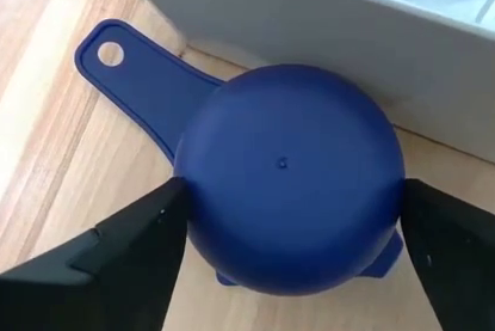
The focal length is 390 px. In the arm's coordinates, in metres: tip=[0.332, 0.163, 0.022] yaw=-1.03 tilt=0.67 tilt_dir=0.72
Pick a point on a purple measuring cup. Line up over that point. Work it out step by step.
Purple measuring cup: pixel (286, 181)
Spot straight below the gripper: (300, 201)
Error right in the image ≈ -0.002 m
Error up in the image ≈ 0.004 m
Image right, in the arm's axes = (cos(yaw), sin(yaw)) = (cos(-1.03), sin(-1.03)) = (0.515, -0.857)
Image up, in the arm's axes = (-sin(yaw), cos(yaw)) = (0.857, 0.515)
Move = error right × image right + error up × image up = -0.002 × (0.515, -0.857) + 0.004 × (0.857, 0.515) = (0.002, 0.004) m
Goal = tip + move = (0.332, 0.163) + (0.002, 0.004) = (0.334, 0.167) m
Length of the move = √(0.002² + 0.004²) = 0.004 m
Lined up to begin with (within 0.02 m)? 0.004 < 0.02, so yes
